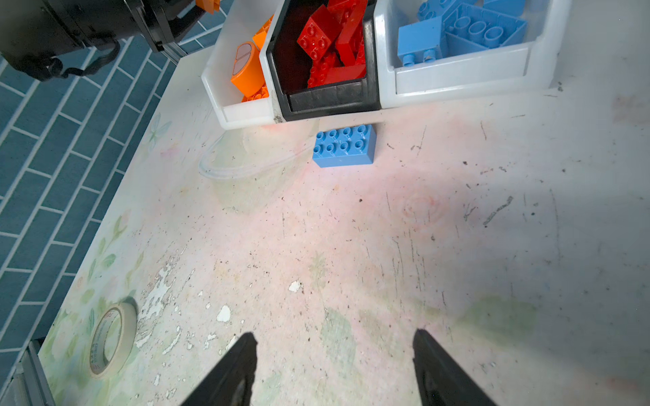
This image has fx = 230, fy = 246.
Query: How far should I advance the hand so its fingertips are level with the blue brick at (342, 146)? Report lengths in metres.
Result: 0.176 meters.
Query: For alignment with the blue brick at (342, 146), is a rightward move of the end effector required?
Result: Yes.
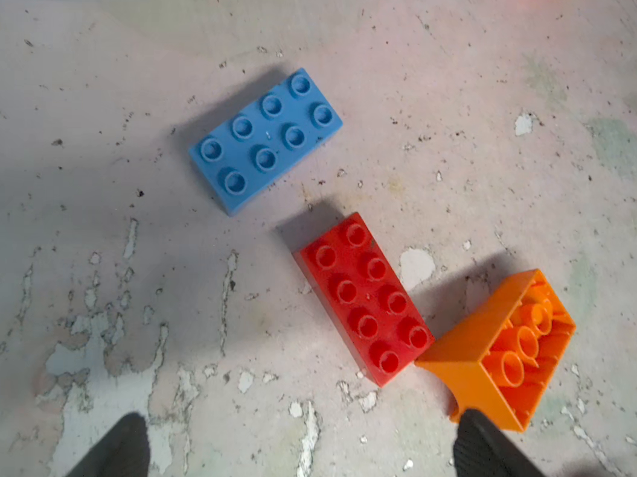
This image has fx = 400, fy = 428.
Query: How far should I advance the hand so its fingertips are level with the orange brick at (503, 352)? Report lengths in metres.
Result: 0.061 meters.
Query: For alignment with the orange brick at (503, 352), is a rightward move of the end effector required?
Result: Yes.
